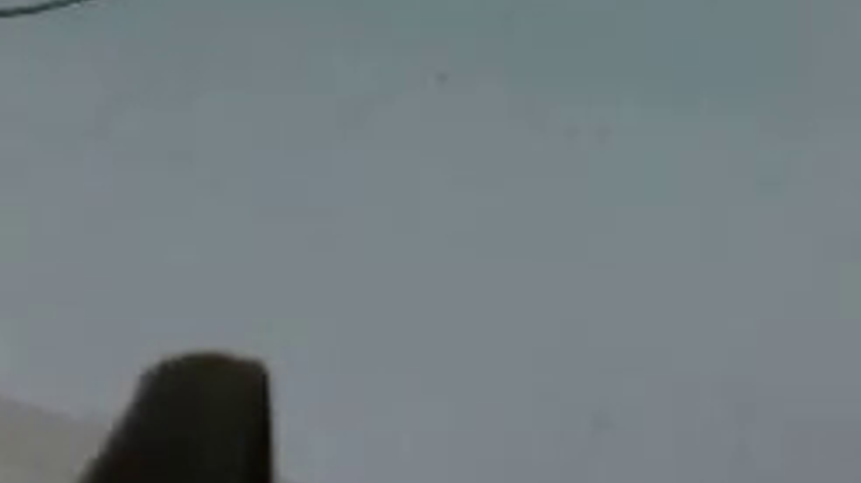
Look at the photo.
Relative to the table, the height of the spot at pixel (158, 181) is 0 cm.
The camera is 38 cm above the table.
